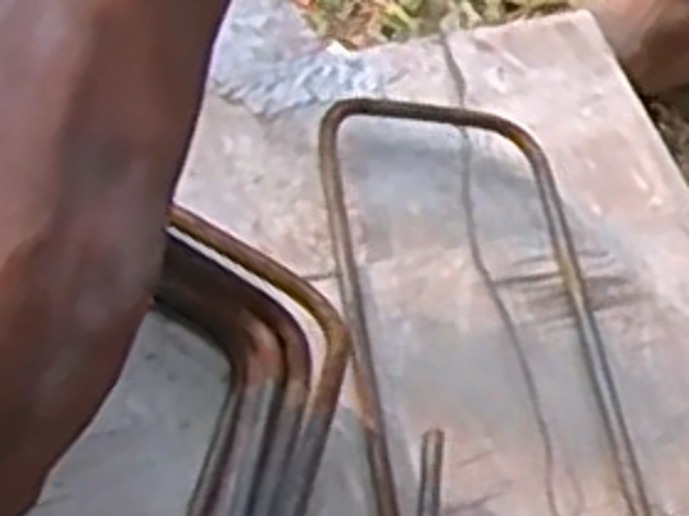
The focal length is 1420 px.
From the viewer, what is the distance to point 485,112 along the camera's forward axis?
2.138 ft

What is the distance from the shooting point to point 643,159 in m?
0.687

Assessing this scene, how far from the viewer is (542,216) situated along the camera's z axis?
0.638 metres

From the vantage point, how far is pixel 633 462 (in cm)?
56.9

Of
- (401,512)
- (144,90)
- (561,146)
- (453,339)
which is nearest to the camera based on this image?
(144,90)

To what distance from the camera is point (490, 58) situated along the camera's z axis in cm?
67.0

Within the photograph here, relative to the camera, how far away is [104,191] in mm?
279

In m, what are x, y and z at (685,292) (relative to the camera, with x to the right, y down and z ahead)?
(0.153, 0.016, 0.634)

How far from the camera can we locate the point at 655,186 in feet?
2.232

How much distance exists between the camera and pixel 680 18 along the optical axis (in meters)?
0.789

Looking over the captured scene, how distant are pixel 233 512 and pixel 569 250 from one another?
227 mm

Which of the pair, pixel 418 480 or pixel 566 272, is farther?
pixel 566 272

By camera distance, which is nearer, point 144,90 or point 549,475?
point 144,90

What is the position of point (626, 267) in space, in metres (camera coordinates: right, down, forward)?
(0.124, 0.004, 0.624)

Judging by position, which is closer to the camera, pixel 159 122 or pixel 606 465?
pixel 159 122

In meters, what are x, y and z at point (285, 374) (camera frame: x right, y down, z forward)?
(-0.020, 0.039, 0.471)

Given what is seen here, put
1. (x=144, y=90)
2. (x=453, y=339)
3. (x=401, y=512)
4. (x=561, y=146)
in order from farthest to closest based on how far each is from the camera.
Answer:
(x=561, y=146)
(x=453, y=339)
(x=401, y=512)
(x=144, y=90)

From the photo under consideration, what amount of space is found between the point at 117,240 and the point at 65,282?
1.3 centimetres

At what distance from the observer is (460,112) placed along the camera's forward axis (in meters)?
0.624

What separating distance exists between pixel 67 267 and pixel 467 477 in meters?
0.292

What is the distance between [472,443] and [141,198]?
0.290 metres

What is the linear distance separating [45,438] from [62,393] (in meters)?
0.010

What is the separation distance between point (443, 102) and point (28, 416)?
1.290 feet
